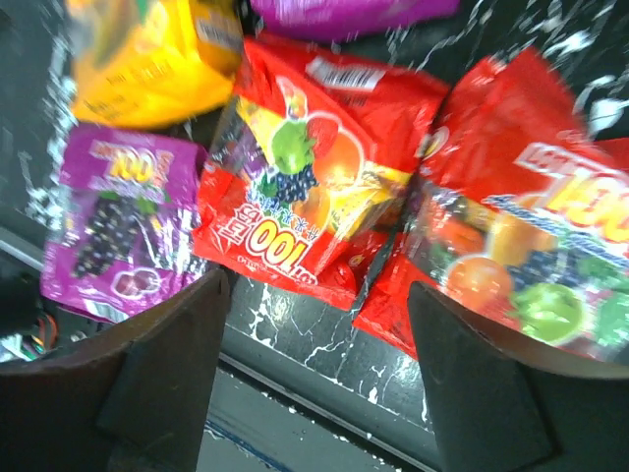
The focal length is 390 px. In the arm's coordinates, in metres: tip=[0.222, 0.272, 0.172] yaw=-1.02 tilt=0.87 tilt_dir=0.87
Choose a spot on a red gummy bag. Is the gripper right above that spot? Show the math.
Red gummy bag: pixel (311, 166)
Going straight down, the gripper lands at: (388, 255)
Error right in the picture: about -0.036 m
Error up in the picture: about 0.061 m
Picture right, in the arm's axes = (cos(yaw), sin(yaw)) = (cos(-1.02), sin(-1.02)) = (0.523, -0.852)
Picture up, in the arm's axes = (-sin(yaw), cos(yaw)) = (0.852, 0.523)
Move = error right * picture right + error up * picture up = -0.036 * (0.523, -0.852) + 0.061 * (0.852, 0.523) = (0.033, 0.063) m
New position = tip + move = (0.222, 0.272) + (0.033, 0.063) = (0.255, 0.335) m
Distance to move = sqrt(0.033^2 + 0.063^2) = 0.071 m
Lined up (within 0.02 m)? 0.071 >= 0.02, so no
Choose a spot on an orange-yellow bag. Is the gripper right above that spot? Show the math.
Orange-yellow bag: pixel (155, 63)
Going straight down, the gripper lands at: (388, 255)
Error right in the picture: about -0.134 m
Error up in the picture: about 0.131 m
Picture right, in the arm's axes = (cos(yaw), sin(yaw)) = (cos(-1.02), sin(-1.02)) = (0.523, -0.852)
Picture up, in the arm's axes = (-sin(yaw), cos(yaw)) = (0.852, 0.523)
Move = error right * picture right + error up * picture up = -0.134 * (0.523, -0.852) + 0.131 * (0.852, 0.523) = (0.042, 0.183) m
New position = tip + move = (0.222, 0.272) + (0.042, 0.183) = (0.264, 0.455) m
Distance to move = sqrt(0.042^2 + 0.183^2) = 0.188 m
Lined up (within 0.02 m)? 0.188 >= 0.02, so no
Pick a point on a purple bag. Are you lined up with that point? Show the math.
Purple bag: pixel (119, 256)
Going straight down, the gripper lands at: (388, 255)
Error right in the picture: about -0.203 m
Error up in the picture: about 0.000 m
Picture right, in the arm's axes = (cos(yaw), sin(yaw)) = (cos(-1.02), sin(-1.02)) = (0.523, -0.852)
Picture up, in the arm's axes = (-sin(yaw), cos(yaw)) = (0.852, 0.523)
Move = error right * picture right + error up * picture up = -0.203 * (0.523, -0.852) + 0.000 * (0.852, 0.523) = (-0.106, 0.173) m
New position = tip + move = (0.222, 0.272) + (-0.106, 0.173) = (0.116, 0.445) m
Distance to move = sqrt((-0.106)^2 + 0.173^2) = 0.203 m
Lined up (within 0.02 m)? 0.203 >= 0.02, so no
